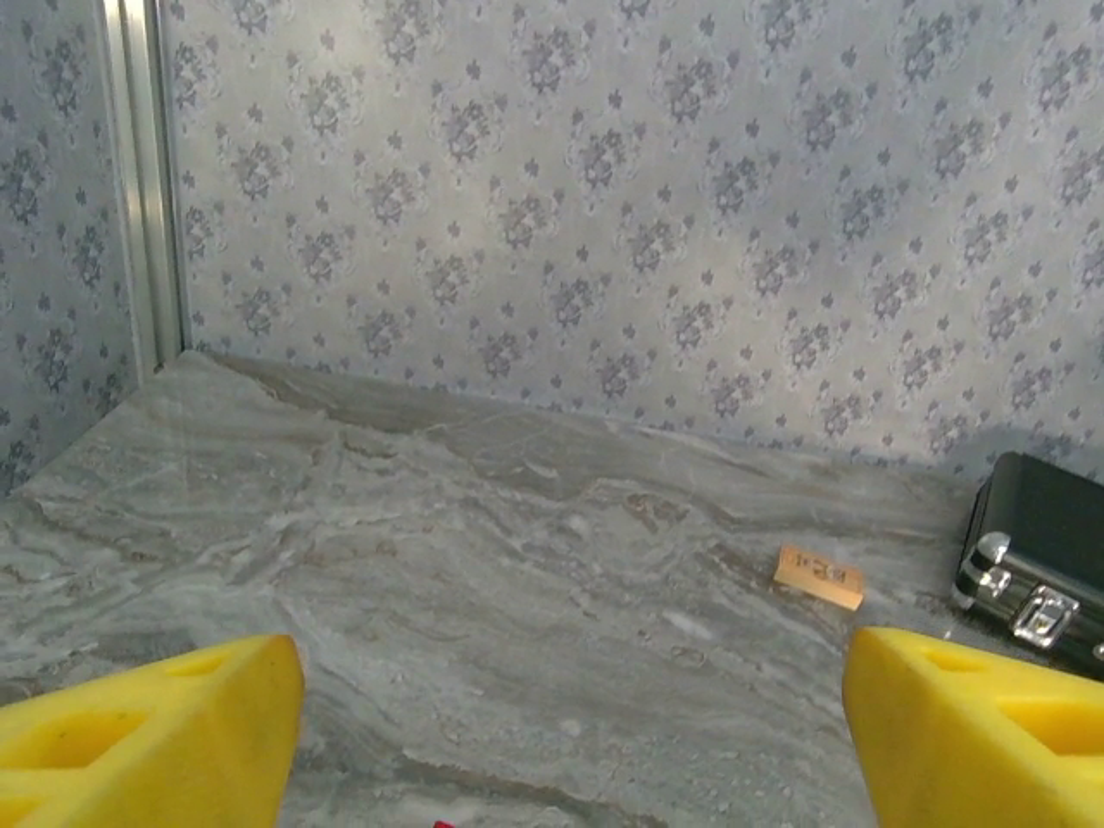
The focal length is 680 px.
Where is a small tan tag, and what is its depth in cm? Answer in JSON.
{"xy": [818, 577], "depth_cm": 47.8}
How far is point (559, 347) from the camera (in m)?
0.649
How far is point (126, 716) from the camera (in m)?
0.072
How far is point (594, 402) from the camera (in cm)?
67.5
